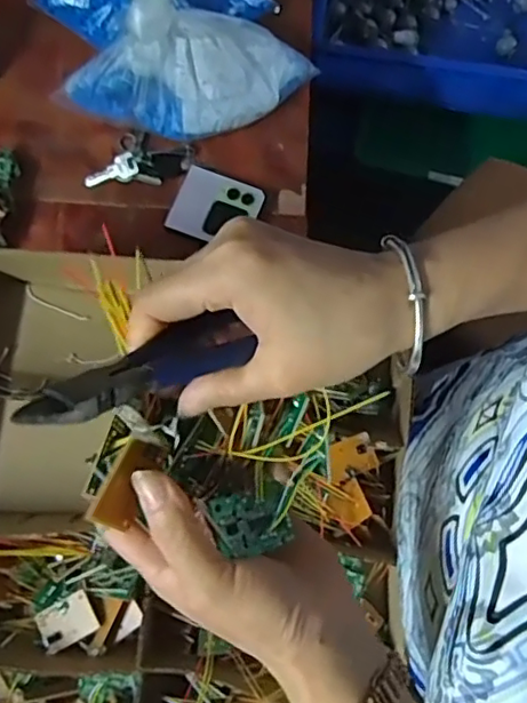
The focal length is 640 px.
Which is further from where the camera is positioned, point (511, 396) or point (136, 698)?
point (136, 698)

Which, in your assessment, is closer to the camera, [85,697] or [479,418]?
[479,418]

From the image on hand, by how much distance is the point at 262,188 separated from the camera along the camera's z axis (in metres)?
0.711

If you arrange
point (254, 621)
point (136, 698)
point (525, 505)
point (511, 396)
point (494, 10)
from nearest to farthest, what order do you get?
point (525, 505) → point (254, 621) → point (511, 396) → point (136, 698) → point (494, 10)

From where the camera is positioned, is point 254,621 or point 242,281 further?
point 254,621

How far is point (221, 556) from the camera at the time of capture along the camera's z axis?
0.932 feet

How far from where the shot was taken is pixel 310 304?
254 mm

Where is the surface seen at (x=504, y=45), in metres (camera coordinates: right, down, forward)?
(0.449, -0.571, 1.155)

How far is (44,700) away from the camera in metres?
0.483

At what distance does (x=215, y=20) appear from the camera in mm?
673

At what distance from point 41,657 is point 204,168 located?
489 millimetres

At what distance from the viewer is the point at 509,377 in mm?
397

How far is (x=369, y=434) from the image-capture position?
500 millimetres

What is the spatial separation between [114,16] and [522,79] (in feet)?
2.225

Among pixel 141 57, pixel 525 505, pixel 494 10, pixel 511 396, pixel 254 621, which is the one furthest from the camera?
pixel 494 10

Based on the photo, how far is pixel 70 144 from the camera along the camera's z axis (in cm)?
73.8

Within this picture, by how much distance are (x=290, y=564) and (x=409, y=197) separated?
0.952 metres

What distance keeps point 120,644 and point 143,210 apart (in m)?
0.436

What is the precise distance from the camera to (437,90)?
109.1cm

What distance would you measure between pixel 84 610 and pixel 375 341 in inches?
13.69

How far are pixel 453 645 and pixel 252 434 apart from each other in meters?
0.125

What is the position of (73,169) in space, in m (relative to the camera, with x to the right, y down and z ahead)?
(-0.216, -0.208, 0.734)

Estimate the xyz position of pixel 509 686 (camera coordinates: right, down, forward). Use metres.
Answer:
(0.075, 0.102, 0.199)
